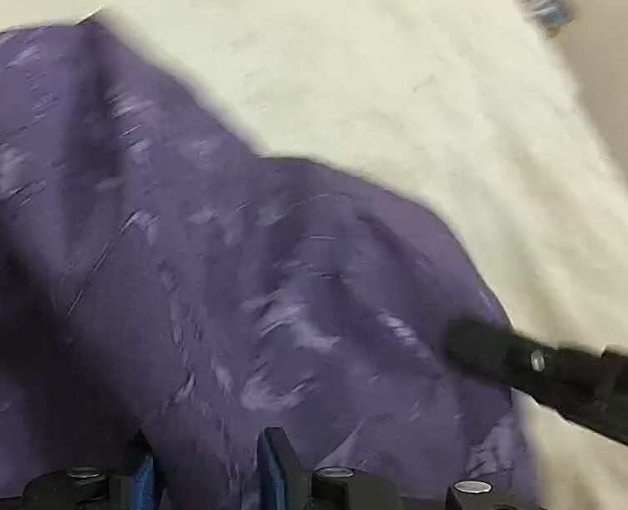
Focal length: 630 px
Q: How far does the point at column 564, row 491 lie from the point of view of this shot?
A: 38.6 centimeters.
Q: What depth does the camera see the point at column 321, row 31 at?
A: 44.8 centimeters.
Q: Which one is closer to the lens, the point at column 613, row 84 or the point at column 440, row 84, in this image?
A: The point at column 440, row 84.
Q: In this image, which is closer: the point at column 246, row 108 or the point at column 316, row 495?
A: The point at column 316, row 495.
